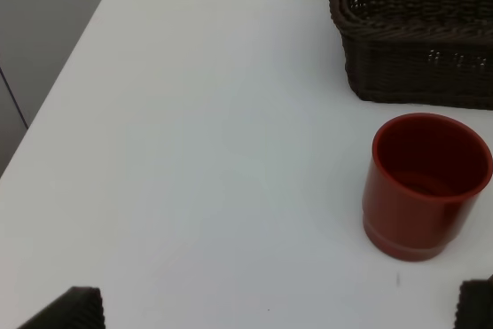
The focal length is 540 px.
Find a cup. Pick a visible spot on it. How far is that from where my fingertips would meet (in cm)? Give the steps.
Where the fingertips would meet: at (279, 301), depth ≈ 12.4 cm
Cup: at (430, 171), depth ≈ 42.7 cm
Ahead = object depth − fingertip depth = 42.7 − 12.4 = 30.3 cm
Right of the fingertips ≈ 12.8 cm
Down from the fingertips ≈ -2.9 cm
Distance = √(ahead² + right² + down²) = √(30.3² + 12.8² + (-2.9)²) = 33.0 cm
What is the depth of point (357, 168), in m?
0.468
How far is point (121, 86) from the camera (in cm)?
52.3
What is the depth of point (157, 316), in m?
0.375
